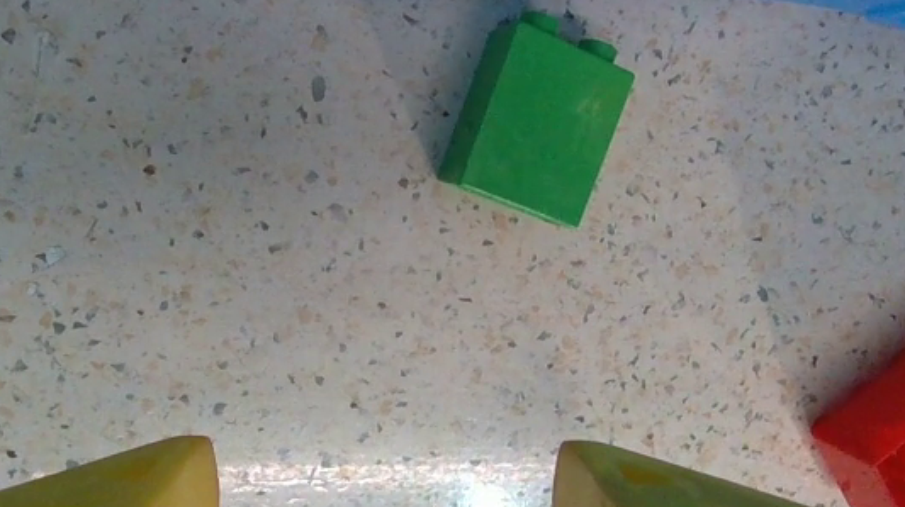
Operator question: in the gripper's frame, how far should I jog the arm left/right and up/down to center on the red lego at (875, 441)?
Right 133 millimeters; down 58 millimeters.
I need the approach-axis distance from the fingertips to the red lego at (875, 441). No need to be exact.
67 millimeters.
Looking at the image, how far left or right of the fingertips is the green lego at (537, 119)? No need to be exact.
Right 33 millimeters.
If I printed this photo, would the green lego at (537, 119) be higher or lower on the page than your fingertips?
Higher.
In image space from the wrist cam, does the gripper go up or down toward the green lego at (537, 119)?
Up.
